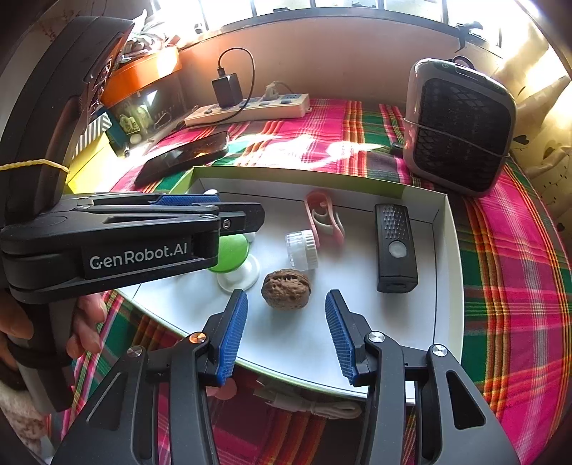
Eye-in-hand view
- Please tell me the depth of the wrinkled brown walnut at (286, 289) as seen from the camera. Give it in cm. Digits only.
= 12.4
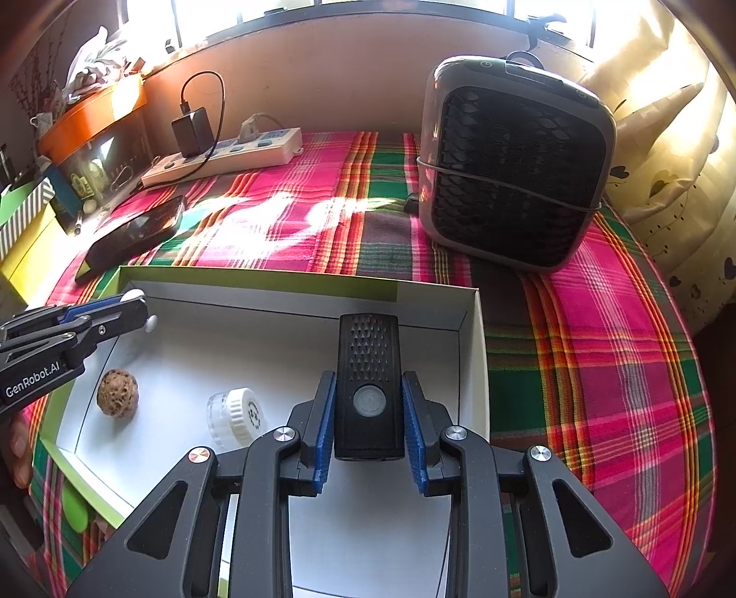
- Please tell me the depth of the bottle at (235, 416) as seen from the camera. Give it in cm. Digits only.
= 10.0
